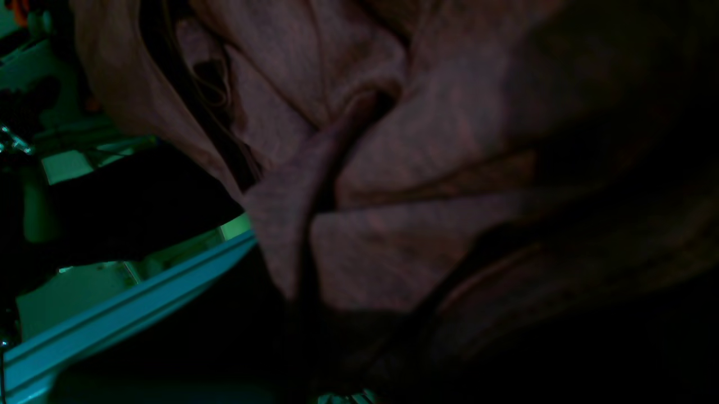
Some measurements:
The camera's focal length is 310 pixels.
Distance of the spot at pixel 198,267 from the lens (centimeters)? approximately 28.2 centimeters
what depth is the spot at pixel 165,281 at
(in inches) approximately 10.4 inches
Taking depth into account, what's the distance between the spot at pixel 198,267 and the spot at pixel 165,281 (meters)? approximately 0.028 meters
